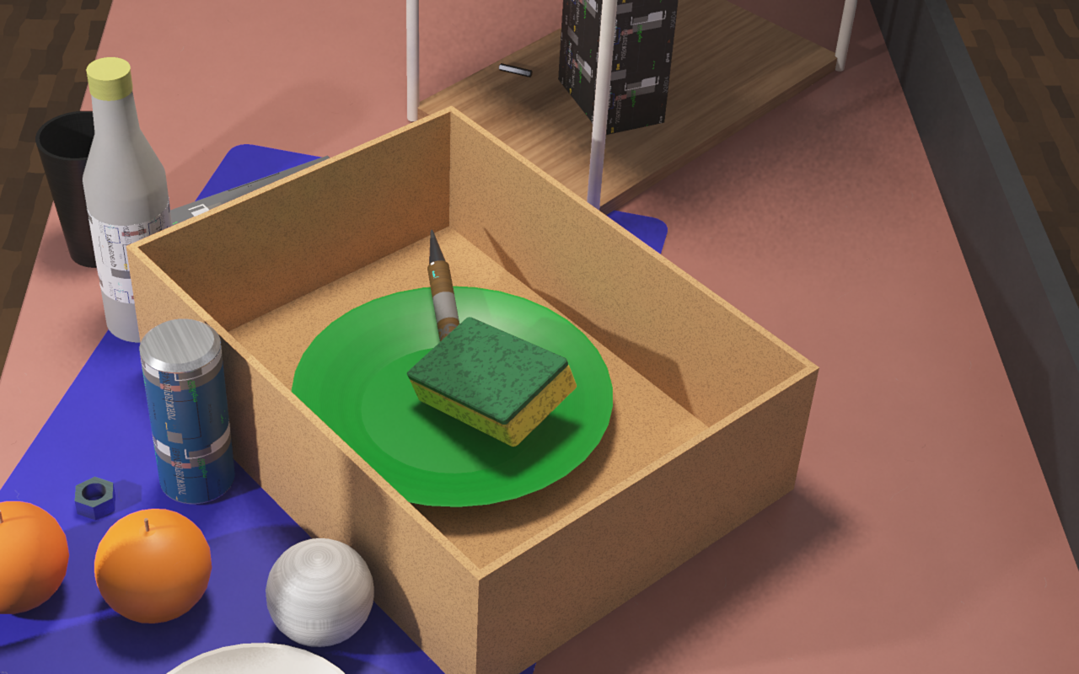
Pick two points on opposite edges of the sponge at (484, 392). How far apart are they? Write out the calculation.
Real size ~ 7.5 cm
Opposite edges: (469, 425), (513, 335)
Size in the image = sqrt((513 - 469)**2 + (425 - 335)**2) = 100 px
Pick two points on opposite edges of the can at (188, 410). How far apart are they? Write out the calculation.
Real size ~ 5.2 cm
Opposite edges: (149, 416), (227, 406)
Size in the image = sqrt((227 - 149)**2 + (416 - 406)**2) = 79 px
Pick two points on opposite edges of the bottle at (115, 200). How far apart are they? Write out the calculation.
Real size ~ 5.8 cm
Opposite edges: (87, 205), (167, 192)
Size in the image = sqrt((167 - 87)**2 + (205 - 192)**2) = 81 px
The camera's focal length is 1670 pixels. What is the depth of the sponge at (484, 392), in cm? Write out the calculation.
Depth = focal length * real size / size in the image = 1670 * 7.5 / 100 = 125.2 cm
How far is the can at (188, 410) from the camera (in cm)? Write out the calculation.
Depth = focal length * real size / size in the image = 1670 * 5.2 / 79 = 109.9 cm
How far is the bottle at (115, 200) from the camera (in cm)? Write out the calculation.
Depth = focal length * real size / size in the image = 1670 * 5.8 / 81 = 119.6 cm
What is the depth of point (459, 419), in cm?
122.0
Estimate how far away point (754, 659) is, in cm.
110.2
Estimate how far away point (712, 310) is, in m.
1.194
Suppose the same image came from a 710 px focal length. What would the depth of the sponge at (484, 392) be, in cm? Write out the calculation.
Depth = focal length * real size / size in the image = 710 * 7.5 / 100 = 53.2 cm
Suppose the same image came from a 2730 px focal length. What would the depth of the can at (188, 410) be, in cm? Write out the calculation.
Depth = focal length * real size / size in the image = 2730 * 5.2 / 79 = 179.7 cm
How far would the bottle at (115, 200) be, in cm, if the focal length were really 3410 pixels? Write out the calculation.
Depth = focal length * real size / size in the image = 3410 * 5.8 / 81 = 244.2 cm
